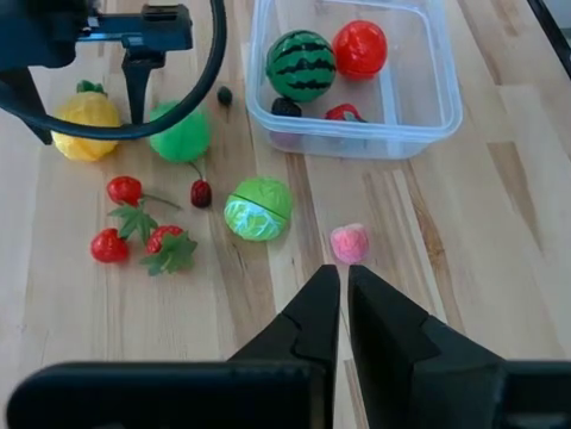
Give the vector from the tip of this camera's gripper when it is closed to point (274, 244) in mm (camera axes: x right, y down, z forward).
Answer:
(-27, 5, 207)

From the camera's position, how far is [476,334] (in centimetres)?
29.3

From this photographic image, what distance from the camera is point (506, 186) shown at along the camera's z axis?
0.35 metres

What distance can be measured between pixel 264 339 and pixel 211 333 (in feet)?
0.78

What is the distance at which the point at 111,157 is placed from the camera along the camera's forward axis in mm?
340

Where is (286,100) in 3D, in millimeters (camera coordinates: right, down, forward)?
(1, -105, 357)

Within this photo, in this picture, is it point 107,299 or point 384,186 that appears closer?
point 107,299

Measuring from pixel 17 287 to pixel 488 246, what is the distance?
37.5 centimetres

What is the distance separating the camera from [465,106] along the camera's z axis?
0.39 metres

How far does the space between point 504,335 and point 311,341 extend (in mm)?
297

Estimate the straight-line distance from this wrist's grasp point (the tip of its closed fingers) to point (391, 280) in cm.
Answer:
21.4

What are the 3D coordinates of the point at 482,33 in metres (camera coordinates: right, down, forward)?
(0.229, -0.210, 0.431)

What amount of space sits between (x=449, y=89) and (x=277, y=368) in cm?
31.9

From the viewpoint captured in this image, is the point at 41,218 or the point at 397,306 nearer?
the point at 397,306

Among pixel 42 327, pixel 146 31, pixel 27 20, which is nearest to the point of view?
pixel 27 20

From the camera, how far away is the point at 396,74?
0.40 meters

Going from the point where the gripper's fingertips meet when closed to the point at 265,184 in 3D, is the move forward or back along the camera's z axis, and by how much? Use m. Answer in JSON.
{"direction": "forward", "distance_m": 0.189}

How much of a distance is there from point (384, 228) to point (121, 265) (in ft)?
0.70

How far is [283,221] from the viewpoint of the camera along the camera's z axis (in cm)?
29.7

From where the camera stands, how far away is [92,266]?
0.30 m

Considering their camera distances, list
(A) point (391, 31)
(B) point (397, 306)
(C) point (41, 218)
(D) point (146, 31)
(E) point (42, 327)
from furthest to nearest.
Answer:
(A) point (391, 31)
(C) point (41, 218)
(E) point (42, 327)
(D) point (146, 31)
(B) point (397, 306)

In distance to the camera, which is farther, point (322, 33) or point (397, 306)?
point (322, 33)

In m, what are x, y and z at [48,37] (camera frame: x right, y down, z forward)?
(-0.134, -0.101, 0.229)

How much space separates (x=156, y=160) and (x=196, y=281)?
0.12m

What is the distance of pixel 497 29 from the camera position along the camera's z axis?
0.43 meters

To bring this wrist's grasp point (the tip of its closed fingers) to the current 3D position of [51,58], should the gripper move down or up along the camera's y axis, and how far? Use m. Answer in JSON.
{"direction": "up", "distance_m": 0.112}

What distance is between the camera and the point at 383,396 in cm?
7.3
